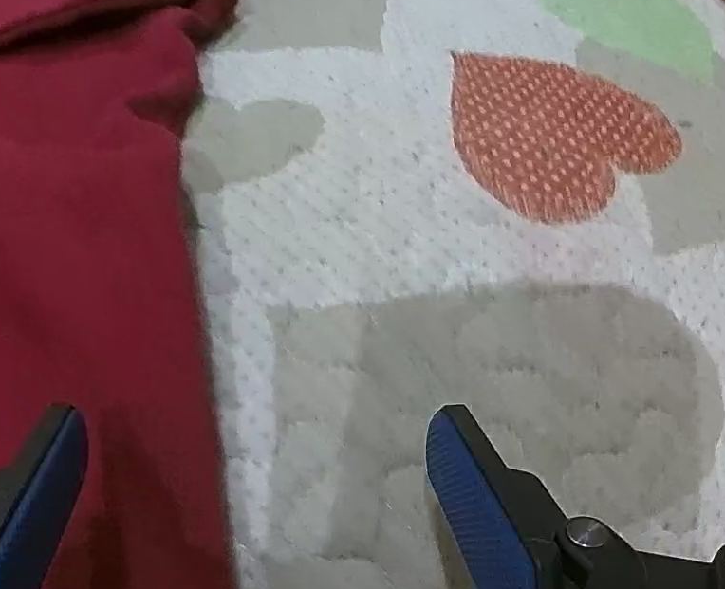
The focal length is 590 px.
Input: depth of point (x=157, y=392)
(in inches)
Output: 5.2 in
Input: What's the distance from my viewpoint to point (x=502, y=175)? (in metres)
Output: 0.187 m
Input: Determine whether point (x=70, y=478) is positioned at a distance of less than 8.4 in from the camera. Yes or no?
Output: yes
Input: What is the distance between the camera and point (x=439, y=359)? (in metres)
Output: 0.150 m
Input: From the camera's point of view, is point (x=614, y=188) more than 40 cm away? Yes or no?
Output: no
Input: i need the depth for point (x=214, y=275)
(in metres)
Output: 0.165 m
